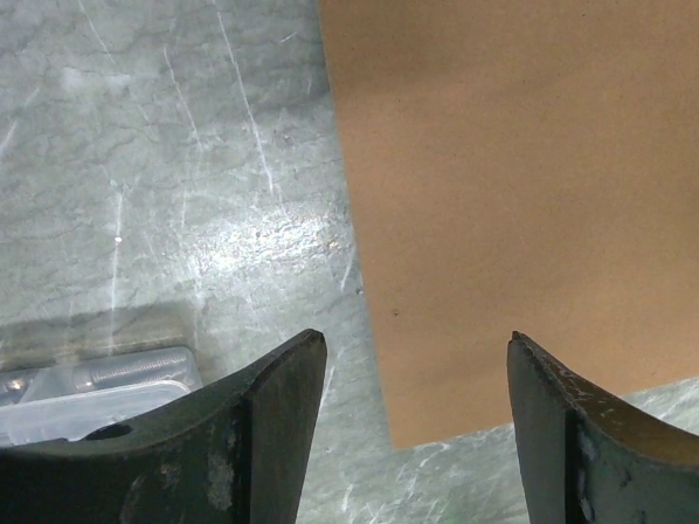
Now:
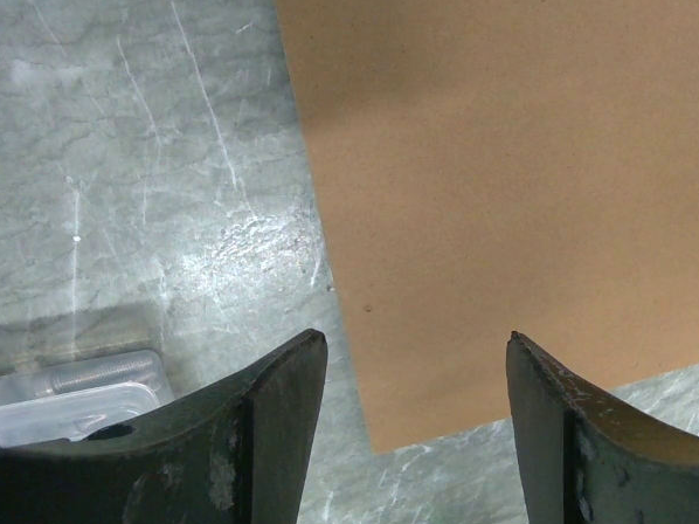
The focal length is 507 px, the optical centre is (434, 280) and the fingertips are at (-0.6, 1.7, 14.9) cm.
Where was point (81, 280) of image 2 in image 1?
[120, 278]
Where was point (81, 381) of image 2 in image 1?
[119, 375]
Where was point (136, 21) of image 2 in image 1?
[183, 31]
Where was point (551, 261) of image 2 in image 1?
[576, 269]
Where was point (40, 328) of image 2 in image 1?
[80, 323]
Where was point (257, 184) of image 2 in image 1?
[293, 190]
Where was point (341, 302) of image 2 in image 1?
[370, 305]
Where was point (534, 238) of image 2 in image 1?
[561, 247]
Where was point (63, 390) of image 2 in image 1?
[102, 384]
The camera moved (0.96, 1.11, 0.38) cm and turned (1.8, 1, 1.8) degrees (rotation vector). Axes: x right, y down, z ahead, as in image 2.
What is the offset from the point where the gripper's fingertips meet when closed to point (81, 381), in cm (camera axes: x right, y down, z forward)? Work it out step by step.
Same point in image 1: (119, 375)
Lens distortion: small
Without the rotation = (119, 375) rotated by (-1.8, -1, -1.8) degrees = (108, 403)
Shift in x = 108 − 81 = 27 px
Pixels from centre = 108 − 434 = -326 px
Depth = (focal length × move right − pixels from centre × move ahead) ÷ shift = (507 × 0.96 − (-326) × 0.38) ÷ 27 = (486.72 − (-123.88)) ÷ 27 = 610.6 ÷ 27 = 22.6 cm
Right of the camera ≈ -16.0 cm
Down from the camera ≈ 4.6 cm
From the fingertips = (right, down, depth) − fingertips = (-16.0, 4.6, 22.6) − (-0.6, 1.7, 14.9) = (-15.4, 2.9, 7.7) cm
Would the fingertips close on that exact spot? no
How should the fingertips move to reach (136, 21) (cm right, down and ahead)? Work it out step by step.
Same point in image 1: (183, 31)
Lens distortion: small
Without the rotation = (183, 31) rotated by (-1.8, -1, -1.8) degrees = (168, 56)
Shift in y = 56 − 21 = 35 px
Pixels from centre = 56 − 280 = -224 px
Depth = (focal length × move down − pixels from centre × move ahead) ÷ shift = (507 × 1.11 − (-224) × 0.38) ÷ 35 = (562.77 − (-85.12)) ÷ 35 = 647.89 ÷ 35 = 18.5 cm
Right of the camera ≈ -11.1 cm
Down from the camera ≈ -9.6 cm
From the fingertips = (right, down, depth) − fingertips = (-11.1, -9.6, 18.5) − (-0.6, 1.7, 14.9) = (-10.5, -11.3, 3.6) cm
Would the fingertips close on that exact spot? no
